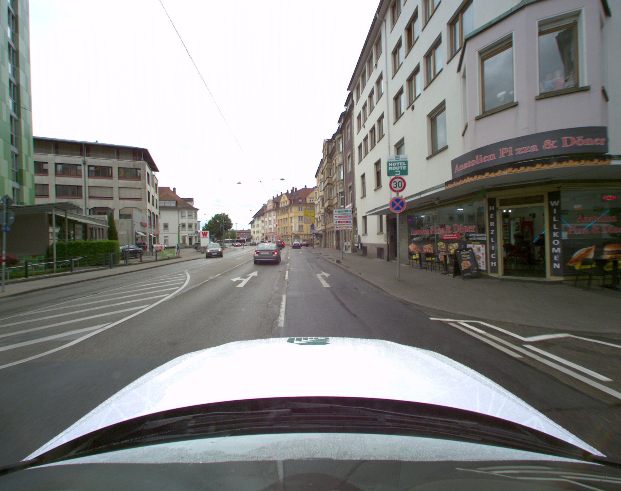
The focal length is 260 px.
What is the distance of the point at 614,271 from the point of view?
713 cm

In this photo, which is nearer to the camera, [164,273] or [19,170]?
[164,273]

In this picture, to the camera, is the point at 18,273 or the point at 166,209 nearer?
the point at 18,273

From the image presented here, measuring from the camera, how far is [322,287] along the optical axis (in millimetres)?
8753

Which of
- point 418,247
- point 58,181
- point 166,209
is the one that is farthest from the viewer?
point 166,209

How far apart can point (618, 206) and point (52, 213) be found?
26906 mm

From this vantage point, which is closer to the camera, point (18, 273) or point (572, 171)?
point (572, 171)

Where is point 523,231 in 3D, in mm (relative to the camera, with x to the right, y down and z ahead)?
(9513, -629, 11790)

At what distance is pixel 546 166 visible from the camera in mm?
6107

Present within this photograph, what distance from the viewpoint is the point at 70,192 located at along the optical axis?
3620 centimetres

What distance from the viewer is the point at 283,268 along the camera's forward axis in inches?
563

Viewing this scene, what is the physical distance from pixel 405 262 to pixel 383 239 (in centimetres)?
365

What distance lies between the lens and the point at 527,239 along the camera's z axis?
407 inches

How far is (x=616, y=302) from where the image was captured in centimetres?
597

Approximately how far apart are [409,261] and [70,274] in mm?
18962

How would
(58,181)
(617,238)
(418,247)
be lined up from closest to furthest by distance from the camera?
(617,238) < (418,247) < (58,181)

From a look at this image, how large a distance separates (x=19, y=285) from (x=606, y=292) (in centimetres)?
2006

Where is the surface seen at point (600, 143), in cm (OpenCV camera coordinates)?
(660, -229, 600)

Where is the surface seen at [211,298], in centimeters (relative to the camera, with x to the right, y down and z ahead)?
(-264, 140, 689)

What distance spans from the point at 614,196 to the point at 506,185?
2.99m

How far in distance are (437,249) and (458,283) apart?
3553 millimetres

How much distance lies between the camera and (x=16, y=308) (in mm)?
6581

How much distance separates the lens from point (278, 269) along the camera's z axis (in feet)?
45.0
